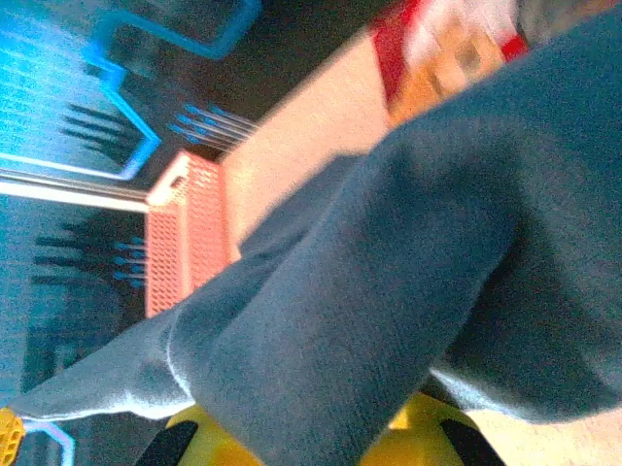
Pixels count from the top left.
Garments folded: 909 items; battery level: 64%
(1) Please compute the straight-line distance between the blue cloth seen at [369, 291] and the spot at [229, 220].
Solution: 28.4 in.
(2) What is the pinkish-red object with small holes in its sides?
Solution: It is a plastic basket.
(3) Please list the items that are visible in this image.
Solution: A cloth, a plastic basket, yellow gripper parts, a patterned panel and a blurry red, white and orange item are visible.
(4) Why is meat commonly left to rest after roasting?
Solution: Resting allows the juices to redistribute, so the meat remains moist when it is sliced.
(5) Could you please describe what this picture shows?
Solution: A blurry close-up shows a dark blue cloth hanging across the view in front of yellow gripper parts, with a pinkish-red basket on a light surface and a blue and black patterned panel behind.
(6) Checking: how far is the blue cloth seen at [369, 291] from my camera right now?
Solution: 2.7 in.
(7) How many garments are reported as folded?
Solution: 909 items
